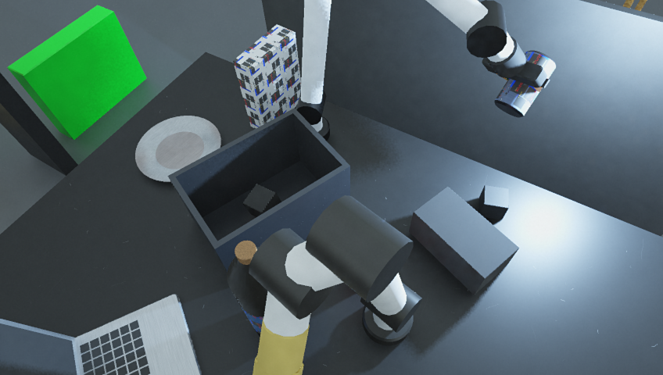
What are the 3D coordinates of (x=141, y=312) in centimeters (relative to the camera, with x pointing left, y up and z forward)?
(37.7, -25.0, 87.5)

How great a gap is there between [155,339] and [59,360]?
15.8 centimetres

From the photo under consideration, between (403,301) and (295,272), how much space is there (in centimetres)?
28.0

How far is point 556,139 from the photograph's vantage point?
127.8cm

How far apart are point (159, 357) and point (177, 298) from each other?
0.116 metres

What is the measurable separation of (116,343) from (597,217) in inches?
40.82

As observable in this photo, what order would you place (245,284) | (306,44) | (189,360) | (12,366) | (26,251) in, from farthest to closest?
1. (26,251)
2. (306,44)
3. (189,360)
4. (12,366)
5. (245,284)

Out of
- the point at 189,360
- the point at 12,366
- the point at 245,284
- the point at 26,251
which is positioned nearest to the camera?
the point at 245,284

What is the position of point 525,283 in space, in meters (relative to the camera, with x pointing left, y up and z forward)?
(-0.395, -0.195, 0.895)

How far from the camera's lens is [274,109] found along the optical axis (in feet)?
3.655

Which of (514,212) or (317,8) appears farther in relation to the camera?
(514,212)

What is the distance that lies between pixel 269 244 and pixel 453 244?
0.470 m

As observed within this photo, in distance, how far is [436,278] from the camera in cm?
90.7

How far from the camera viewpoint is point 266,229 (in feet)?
2.740

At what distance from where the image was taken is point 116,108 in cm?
208.8

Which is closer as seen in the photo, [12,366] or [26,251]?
[12,366]

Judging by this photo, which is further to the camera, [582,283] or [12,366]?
[582,283]

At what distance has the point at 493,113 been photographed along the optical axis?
132.9cm

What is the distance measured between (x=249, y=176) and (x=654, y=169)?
3.519ft

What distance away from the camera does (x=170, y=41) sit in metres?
2.364

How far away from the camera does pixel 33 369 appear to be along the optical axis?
2.353 ft

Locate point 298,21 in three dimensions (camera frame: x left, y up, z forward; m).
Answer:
(0.111, 0.557, 1.475)

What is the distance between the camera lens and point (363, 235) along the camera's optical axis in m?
0.407
